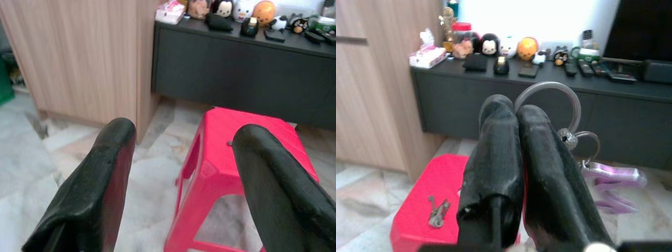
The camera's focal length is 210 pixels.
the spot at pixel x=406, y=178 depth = 113.5 centimeters
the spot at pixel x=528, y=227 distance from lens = 7.4 centimeters
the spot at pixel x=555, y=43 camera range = 115.2 centimeters
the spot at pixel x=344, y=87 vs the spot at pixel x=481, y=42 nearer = The spot at pixel x=344, y=87
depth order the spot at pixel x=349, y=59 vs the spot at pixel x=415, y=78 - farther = The spot at pixel x=415, y=78
